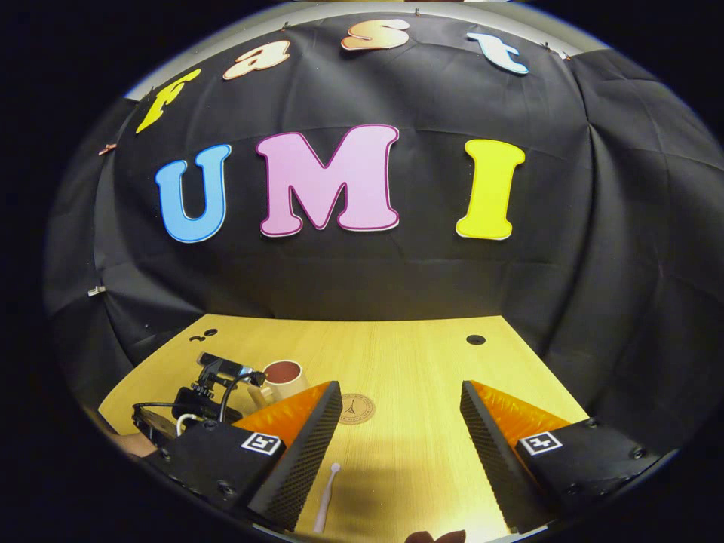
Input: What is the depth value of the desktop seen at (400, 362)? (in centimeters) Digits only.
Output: 50.5
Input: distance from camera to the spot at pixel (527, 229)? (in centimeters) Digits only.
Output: 55.3
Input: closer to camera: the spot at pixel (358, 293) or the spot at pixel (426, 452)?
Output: spot at pixel (426, 452)
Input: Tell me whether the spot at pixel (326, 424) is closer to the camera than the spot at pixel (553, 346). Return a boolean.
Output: True
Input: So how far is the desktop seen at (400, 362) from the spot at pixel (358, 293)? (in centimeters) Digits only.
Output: 25.5
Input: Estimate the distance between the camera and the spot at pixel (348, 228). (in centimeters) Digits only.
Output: 60.1
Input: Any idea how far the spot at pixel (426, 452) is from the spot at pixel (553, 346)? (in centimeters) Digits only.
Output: 64.4
